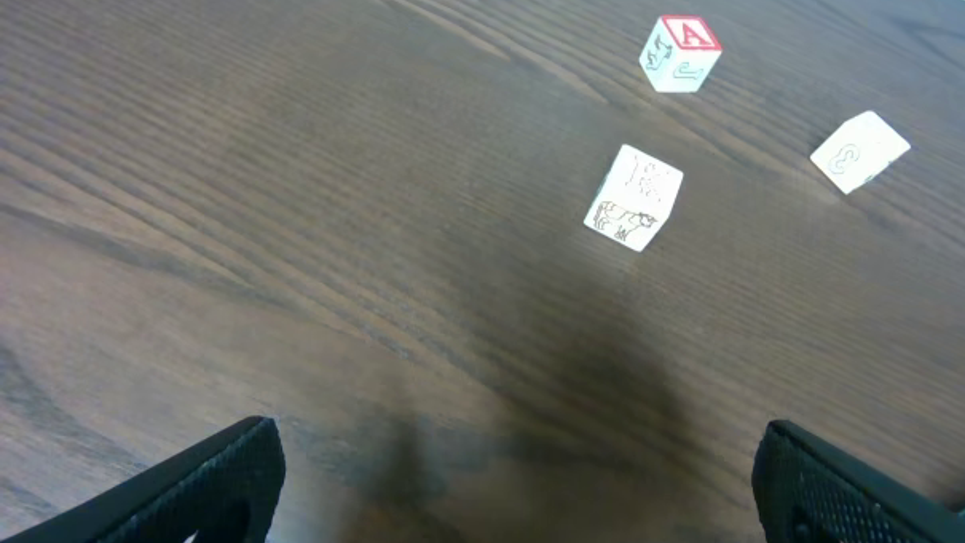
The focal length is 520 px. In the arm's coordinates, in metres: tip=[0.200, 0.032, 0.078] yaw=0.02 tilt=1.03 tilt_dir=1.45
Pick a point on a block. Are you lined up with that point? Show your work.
Block: pixel (635, 197)
Spot straight below the gripper: (449, 508)
Gap right in the picture ≈ 0.066 m
Gap up in the picture ≈ 0.119 m
Picture right, in the arm's axes = (cos(yaw), sin(yaw)) = (cos(0.02), sin(0.02)) = (1.000, 0.020)
Picture up, in the arm's axes = (-sin(yaw), cos(yaw)) = (-0.020, 1.000)
Move = gap right × picture right + gap up × picture up = 0.066 × (1.000, 0.020) + 0.119 × (-0.020, 1.000) = (0.064, 0.120) m
Goal = tip + move = (0.200, 0.032) + (0.064, 0.120) = (0.264, 0.152) m
Length of the move = √(0.064² + 0.120²) = 0.136 m
Lined up (within 0.02 m)? 0.136 ≥ 0.02, so no
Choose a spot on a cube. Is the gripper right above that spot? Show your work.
Cube: pixel (863, 146)
Spot straight below the gripper: (449, 508)
Gap right in the picture ≈ 0.209 m
Gap up in the picture ≈ 0.184 m
Picture right, in the arm's axes = (cos(yaw), sin(yaw)) = (cos(0.02), sin(0.02)) = (1.000, 0.020)
Picture up, in the arm's axes = (-sin(yaw), cos(yaw)) = (-0.020, 1.000)
Move = gap right × picture right + gap up × picture up = 0.209 × (1.000, 0.020) + 0.184 × (-0.020, 1.000) = (0.205, 0.188) m
Goal = tip + move = (0.200, 0.032) + (0.205, 0.188) = (0.405, 0.220) m
Length of the move = √(0.205² + 0.188²) = 0.278 m
Lined up (within 0.02 m)? 0.278 ≥ 0.02, so no
